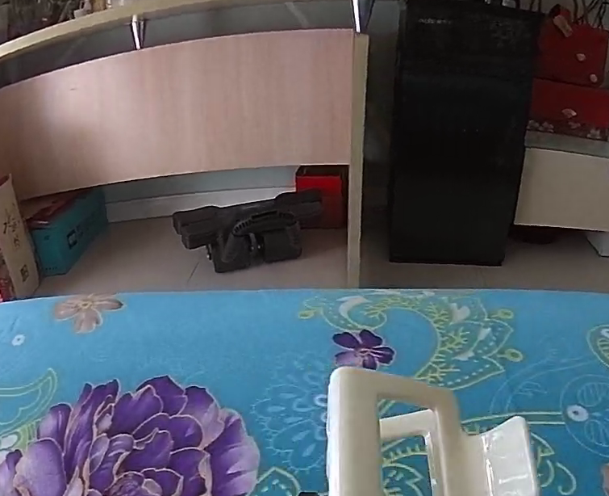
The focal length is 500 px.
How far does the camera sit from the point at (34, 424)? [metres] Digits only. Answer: 0.31
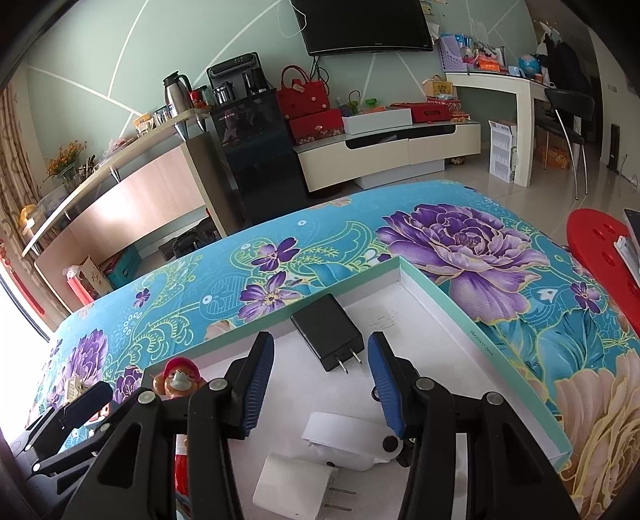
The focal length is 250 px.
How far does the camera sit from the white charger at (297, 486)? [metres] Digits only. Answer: 0.10
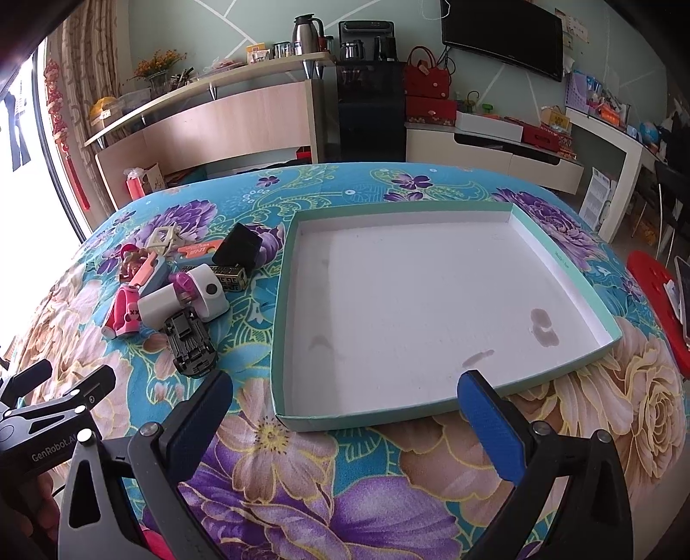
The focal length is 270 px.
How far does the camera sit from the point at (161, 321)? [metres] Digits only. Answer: 0.20
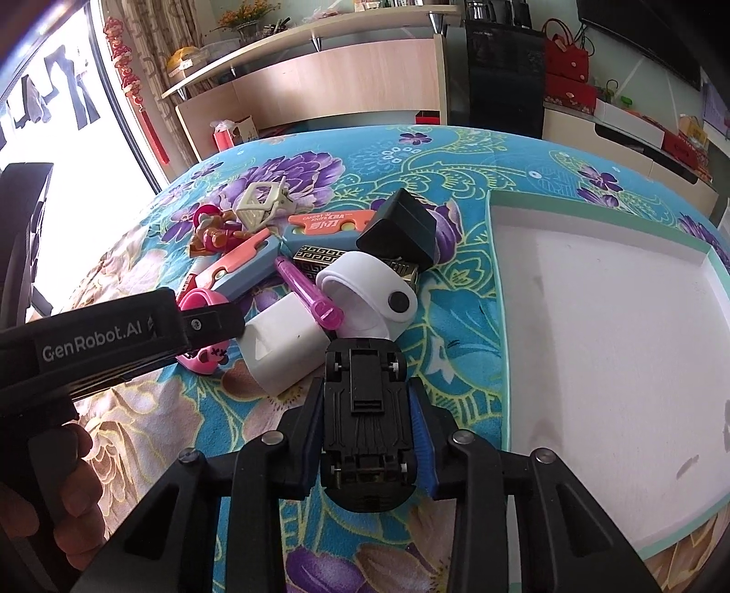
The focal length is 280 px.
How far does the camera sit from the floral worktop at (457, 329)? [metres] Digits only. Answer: 0.15
